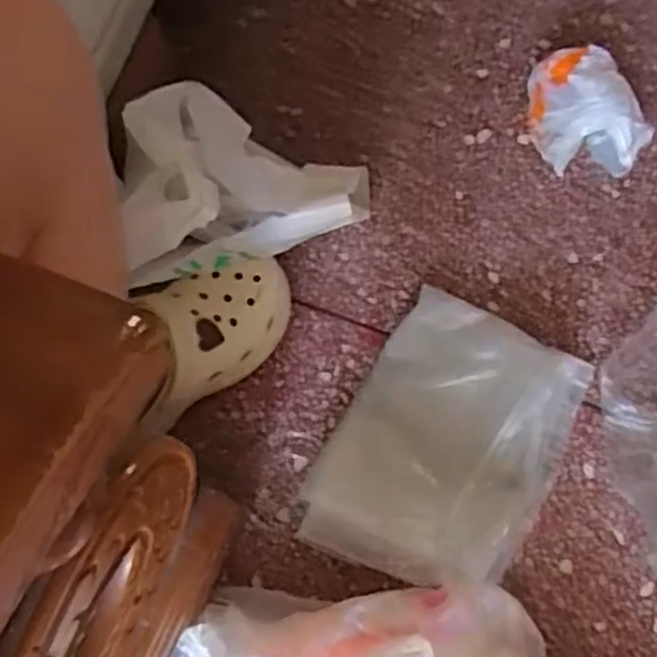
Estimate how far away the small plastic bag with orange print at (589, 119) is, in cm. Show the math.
Edge pixels: (562, 49), (562, 176)
Actual size ≈ 13.2 cm
Size in the image = 176 − 49 = 127 px
Focal length ≈ 760 px
Depth = focal length × actual size / size in the image = 760 × 13.2 / 127 = 79.0 cm
